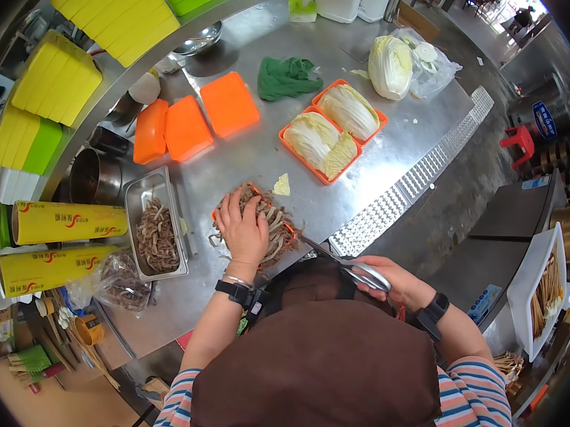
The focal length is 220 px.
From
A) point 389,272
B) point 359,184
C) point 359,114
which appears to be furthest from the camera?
point 359,184

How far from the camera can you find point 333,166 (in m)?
0.456

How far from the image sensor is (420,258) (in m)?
1.238

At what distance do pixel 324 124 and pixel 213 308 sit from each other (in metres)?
0.431

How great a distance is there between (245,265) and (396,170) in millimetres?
429

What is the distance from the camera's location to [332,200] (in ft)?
1.633

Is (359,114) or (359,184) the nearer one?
(359,114)

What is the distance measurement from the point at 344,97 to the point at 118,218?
2.172ft

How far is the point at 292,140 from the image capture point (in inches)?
18.68

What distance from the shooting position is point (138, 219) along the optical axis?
0.492 m

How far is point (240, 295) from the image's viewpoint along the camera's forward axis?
1.244ft

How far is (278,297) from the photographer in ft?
1.330

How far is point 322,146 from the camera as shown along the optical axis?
0.445 m

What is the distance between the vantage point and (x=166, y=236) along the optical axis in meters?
0.465

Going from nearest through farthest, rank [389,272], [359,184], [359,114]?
[389,272]
[359,114]
[359,184]

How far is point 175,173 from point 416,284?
1.986 ft

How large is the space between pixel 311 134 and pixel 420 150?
1.005 feet

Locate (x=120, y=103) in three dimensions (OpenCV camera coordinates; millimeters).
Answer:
(-505, -341, 469)

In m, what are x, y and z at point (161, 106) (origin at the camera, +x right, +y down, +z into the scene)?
(-0.325, -0.283, 0.463)

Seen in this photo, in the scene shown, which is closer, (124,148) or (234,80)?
(234,80)

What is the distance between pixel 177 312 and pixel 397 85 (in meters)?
0.812

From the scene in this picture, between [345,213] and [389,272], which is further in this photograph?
[345,213]

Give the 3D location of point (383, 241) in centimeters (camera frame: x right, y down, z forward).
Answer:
(60.8, 17.1, 125.5)
